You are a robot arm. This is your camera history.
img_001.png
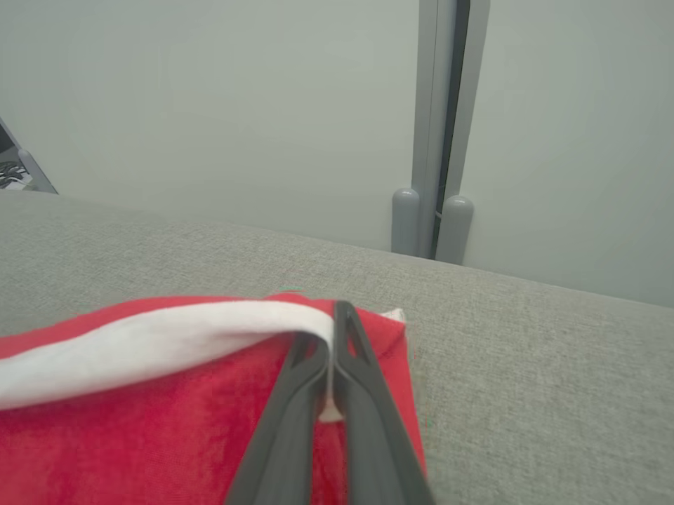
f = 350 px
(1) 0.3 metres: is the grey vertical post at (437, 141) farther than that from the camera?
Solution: Yes
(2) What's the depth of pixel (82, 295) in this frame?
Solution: 0.189 metres
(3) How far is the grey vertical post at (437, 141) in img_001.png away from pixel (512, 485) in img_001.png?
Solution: 0.416 metres
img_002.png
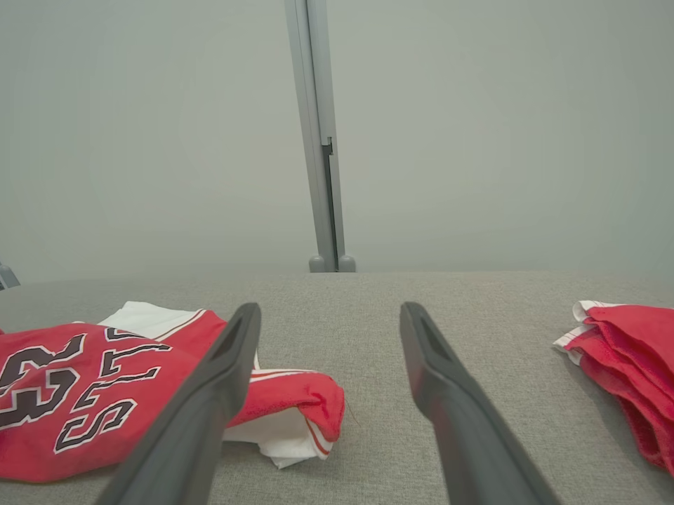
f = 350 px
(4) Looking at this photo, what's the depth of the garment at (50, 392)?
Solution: 0.252 metres
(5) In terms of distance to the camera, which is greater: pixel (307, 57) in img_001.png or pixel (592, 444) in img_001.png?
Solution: Pixel (307, 57) in img_001.png
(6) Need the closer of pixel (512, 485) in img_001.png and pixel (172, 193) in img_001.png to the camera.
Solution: Pixel (512, 485) in img_001.png
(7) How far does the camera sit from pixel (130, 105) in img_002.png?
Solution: 0.731 metres
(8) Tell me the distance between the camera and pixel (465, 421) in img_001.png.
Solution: 0.120 metres
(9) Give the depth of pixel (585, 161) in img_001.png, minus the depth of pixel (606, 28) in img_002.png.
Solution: -0.180 metres
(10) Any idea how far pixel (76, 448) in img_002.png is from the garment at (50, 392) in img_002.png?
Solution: 0.067 metres
